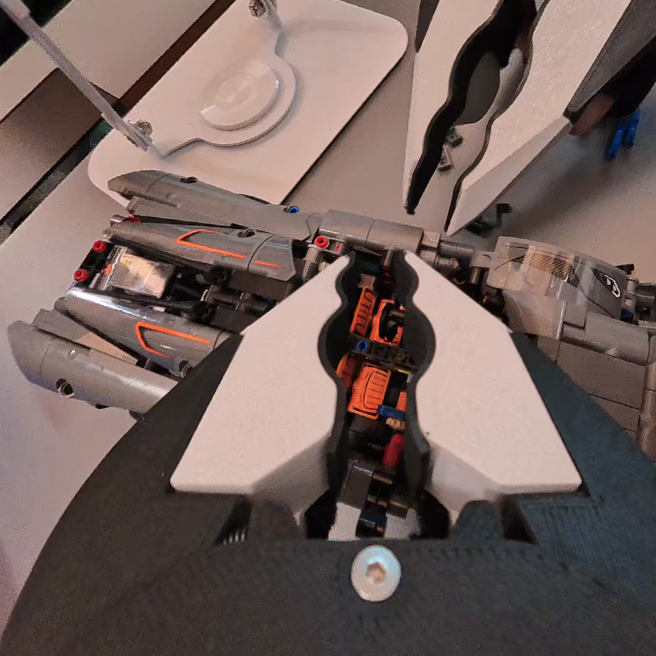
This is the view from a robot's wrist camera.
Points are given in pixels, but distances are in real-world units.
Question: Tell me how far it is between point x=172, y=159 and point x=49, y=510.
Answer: 232 mm

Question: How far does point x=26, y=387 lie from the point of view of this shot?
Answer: 282 mm

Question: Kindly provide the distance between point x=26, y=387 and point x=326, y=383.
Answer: 273 mm

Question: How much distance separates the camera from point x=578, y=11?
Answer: 115 mm

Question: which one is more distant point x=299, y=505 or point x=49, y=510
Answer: Point x=49, y=510

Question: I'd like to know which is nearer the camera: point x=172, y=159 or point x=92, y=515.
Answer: Point x=92, y=515

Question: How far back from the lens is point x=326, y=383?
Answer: 83 mm

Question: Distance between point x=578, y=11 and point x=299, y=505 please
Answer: 168 mm

